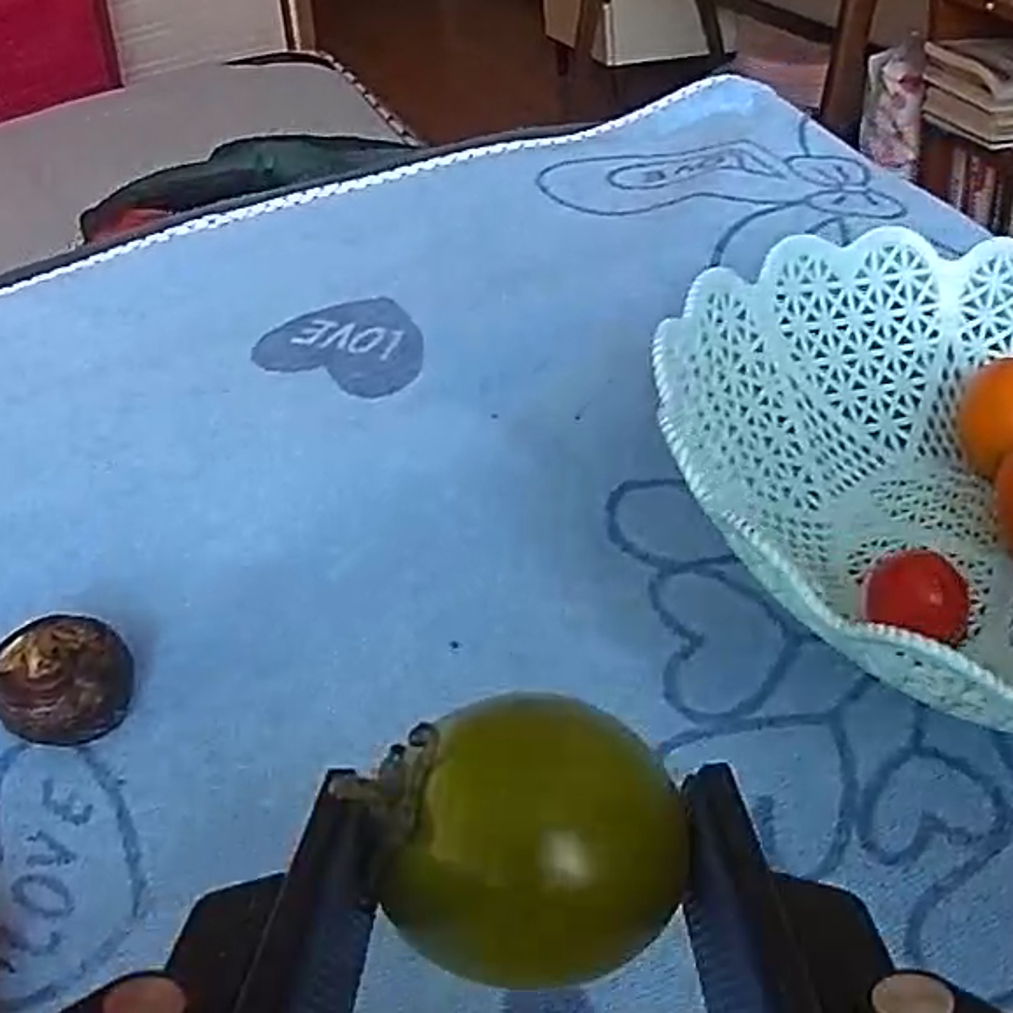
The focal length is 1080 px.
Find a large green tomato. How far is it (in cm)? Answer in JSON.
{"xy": [535, 840], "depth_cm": 10.0}
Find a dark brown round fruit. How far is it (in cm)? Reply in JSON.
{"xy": [58, 677], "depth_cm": 26.1}
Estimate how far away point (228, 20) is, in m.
3.048
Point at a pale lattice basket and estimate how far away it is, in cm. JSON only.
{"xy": [821, 349], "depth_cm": 33.5}
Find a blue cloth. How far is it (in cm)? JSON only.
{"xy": [225, 489], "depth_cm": 34.5}
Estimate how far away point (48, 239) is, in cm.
141.3
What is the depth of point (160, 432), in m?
0.372
